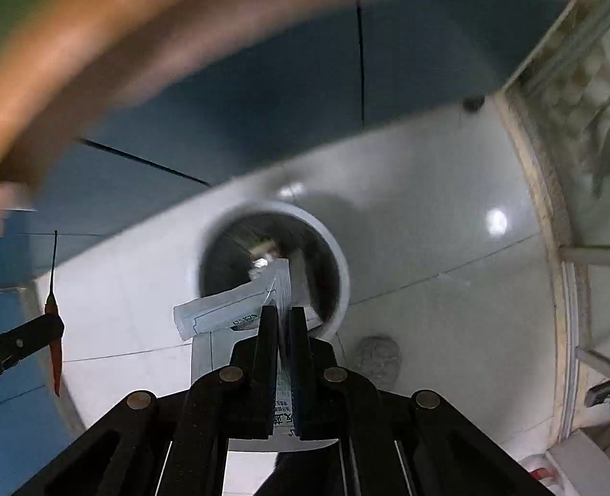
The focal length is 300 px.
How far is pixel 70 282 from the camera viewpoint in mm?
834

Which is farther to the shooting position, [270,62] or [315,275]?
[315,275]

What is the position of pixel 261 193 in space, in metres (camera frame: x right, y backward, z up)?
(-0.104, -0.707, 0.134)

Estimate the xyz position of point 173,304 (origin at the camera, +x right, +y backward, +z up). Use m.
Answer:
(-0.362, -0.754, -0.159)

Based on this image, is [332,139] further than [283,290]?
Yes

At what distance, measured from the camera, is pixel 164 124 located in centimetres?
32.1

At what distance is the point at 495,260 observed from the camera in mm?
612

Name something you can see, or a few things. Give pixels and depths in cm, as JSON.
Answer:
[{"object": "crinkled white packet", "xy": [221, 312], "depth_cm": 13.7}]

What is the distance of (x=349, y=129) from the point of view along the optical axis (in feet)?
1.842

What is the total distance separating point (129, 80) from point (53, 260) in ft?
2.799

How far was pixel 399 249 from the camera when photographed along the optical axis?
0.654 metres

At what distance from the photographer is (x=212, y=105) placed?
324 mm

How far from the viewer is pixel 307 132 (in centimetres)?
52.2

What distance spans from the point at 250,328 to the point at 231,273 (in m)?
0.441

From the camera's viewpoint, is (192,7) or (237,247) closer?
(192,7)

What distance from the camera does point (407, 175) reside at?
0.648 m

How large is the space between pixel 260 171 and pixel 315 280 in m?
0.310

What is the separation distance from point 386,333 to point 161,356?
639 mm
